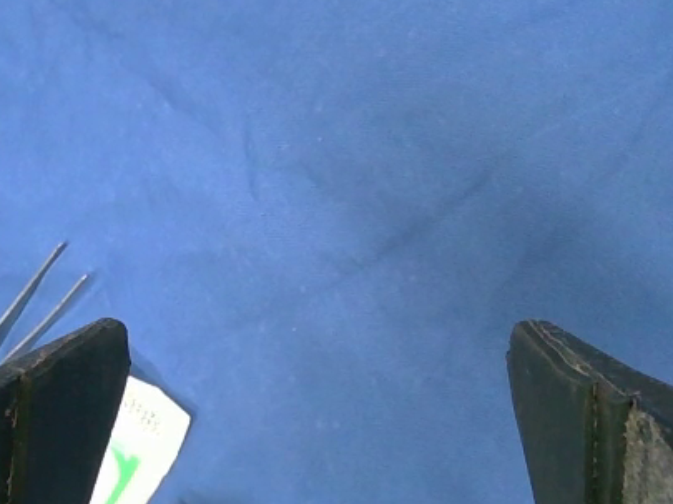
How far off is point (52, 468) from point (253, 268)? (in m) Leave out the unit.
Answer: 0.161
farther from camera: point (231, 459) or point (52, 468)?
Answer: point (231, 459)
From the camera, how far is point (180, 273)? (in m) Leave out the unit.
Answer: 0.278
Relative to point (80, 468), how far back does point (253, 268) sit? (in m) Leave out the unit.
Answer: 0.146
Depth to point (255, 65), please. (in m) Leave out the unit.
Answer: 0.266
